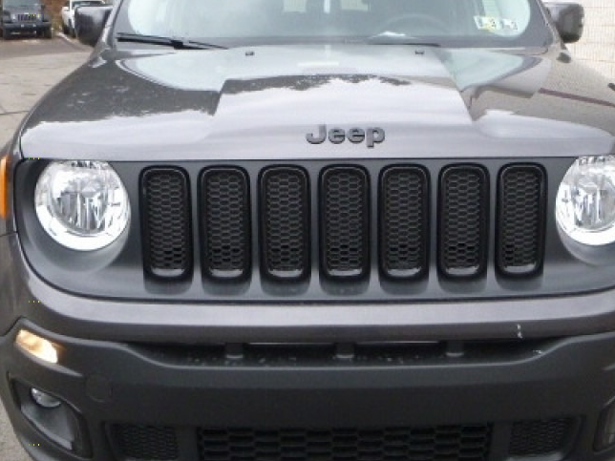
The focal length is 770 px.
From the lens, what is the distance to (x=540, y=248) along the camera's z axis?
179 cm

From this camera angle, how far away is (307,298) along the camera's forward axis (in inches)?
68.9

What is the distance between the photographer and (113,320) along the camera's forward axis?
5.70ft

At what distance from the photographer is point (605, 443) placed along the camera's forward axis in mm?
1899

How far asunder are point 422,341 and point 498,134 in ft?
1.68

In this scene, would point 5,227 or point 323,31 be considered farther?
point 323,31

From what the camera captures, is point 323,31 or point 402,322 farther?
point 323,31

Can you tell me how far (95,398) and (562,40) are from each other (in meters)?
2.48

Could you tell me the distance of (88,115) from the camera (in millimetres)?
1955

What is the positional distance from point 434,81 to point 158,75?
0.84 m

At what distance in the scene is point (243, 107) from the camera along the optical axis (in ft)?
6.28

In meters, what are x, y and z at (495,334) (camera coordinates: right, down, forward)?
(0.42, 0.23, 1.71)

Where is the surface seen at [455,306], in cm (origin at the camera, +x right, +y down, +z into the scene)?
(33, 17, 173)

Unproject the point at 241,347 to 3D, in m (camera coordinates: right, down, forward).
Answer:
(-0.15, 0.26, 1.74)

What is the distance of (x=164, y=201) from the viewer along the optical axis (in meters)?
1.79

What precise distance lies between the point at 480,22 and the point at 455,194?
1463 millimetres

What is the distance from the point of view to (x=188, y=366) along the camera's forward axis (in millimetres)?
1729

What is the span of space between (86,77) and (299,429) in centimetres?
133

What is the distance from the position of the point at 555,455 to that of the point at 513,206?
63 cm

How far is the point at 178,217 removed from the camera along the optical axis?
179 cm

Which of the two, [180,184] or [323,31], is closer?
[180,184]
